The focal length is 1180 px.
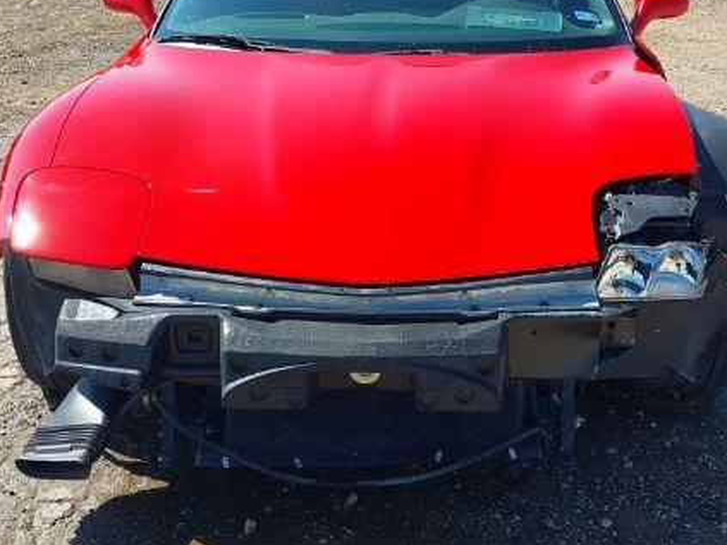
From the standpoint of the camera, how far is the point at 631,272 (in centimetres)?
289

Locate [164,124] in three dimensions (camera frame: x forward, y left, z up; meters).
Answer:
(3.40, 0.57, 0.43)

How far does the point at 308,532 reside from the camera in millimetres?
3162

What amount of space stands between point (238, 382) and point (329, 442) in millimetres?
375

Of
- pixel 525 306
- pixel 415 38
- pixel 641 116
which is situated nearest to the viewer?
pixel 525 306

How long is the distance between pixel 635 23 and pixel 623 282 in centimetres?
194

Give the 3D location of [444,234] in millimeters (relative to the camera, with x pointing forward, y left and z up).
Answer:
(2975, -205, 96)

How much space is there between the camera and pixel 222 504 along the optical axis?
3.28 metres

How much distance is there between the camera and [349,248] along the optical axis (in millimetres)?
2934

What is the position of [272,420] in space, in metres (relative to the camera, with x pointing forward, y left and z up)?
(3.05, 0.24, -0.38)

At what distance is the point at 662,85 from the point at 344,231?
1286 mm

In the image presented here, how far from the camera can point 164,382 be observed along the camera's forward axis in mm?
2895

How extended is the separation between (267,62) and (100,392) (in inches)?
52.0

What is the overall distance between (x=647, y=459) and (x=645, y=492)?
0.17 m

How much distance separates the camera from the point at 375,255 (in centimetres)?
292

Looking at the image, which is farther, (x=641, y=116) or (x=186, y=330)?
(x=641, y=116)

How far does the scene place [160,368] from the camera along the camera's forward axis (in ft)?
9.46

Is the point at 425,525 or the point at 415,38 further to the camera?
the point at 415,38

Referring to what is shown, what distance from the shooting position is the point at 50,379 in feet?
10.5

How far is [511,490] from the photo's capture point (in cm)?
335

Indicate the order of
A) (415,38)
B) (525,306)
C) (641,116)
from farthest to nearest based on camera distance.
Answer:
1. (415,38)
2. (641,116)
3. (525,306)

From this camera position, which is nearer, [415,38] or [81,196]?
[81,196]

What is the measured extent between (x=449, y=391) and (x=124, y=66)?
1.82 m
